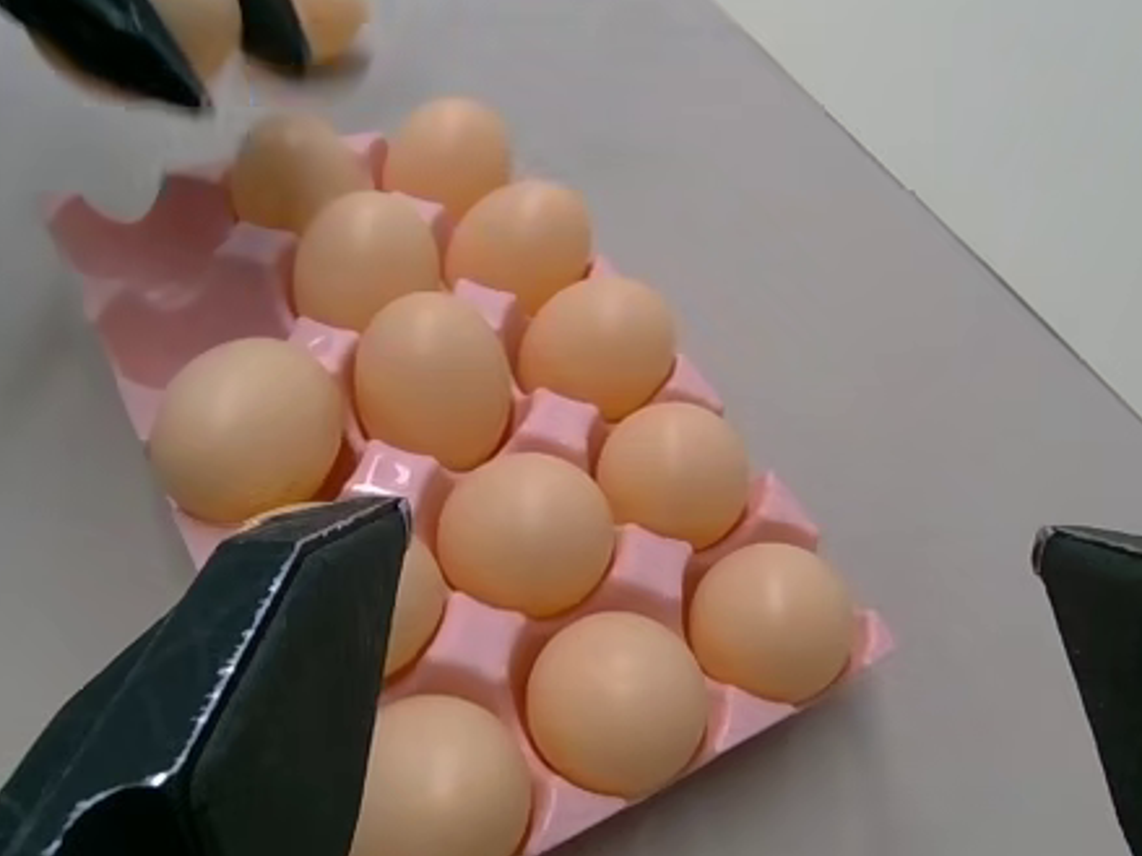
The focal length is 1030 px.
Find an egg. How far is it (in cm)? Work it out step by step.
Position in the image: (433, 370)
Edge pixels: (360, 346), (510, 404)
Size in the image = √((510 − 360)² + (404 − 346)²) = 161 px
Real size ≈ 4.1 cm
Depth = focal length × real size ÷ size in the image = 1030 × 4.1 ÷ 161 = 26.2 cm
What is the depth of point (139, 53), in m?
0.225
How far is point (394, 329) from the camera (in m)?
0.264
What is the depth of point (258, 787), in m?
0.064
